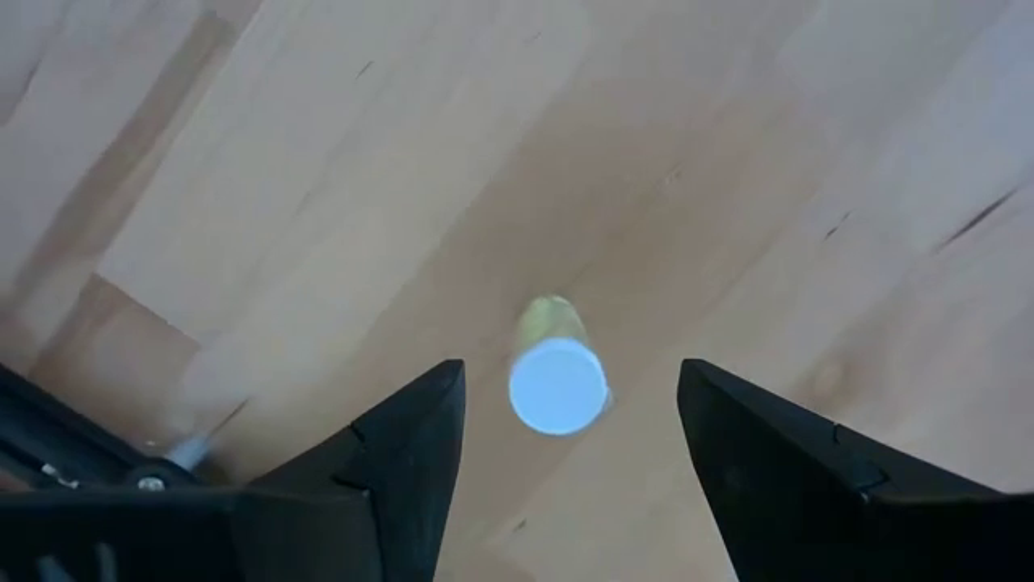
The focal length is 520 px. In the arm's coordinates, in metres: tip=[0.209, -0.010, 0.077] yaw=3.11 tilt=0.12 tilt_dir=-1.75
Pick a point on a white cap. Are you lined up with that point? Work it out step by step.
White cap: at (558, 379)
Where the gripper would land: (555, 331)
Gap right in the picture ≈ 0.000 m
Gap up in the picture ≈ -0.012 m
Picture right, in the arm's axes = (cos(yaw), sin(yaw)) = (cos(3.11), sin(3.11)) = (-1.000, 0.032)
Picture up, in the arm's axes = (-sin(yaw), cos(yaw)) = (-0.032, -1.000)
Move = gap right · picture right + gap up · picture up = 0.000 · (-1.000, 0.032) + (-0.012) · (-0.032, -1.000) = (0.000, 0.012) m
New position = tip + move = (0.209, -0.010) + (0.000, 0.012) = (0.209, 0.002) m
Length of the move = √(0.000² + 0.012²) = 0.012 m
Lined up (within 0.02 m)? 0.012 < 0.02, so yes
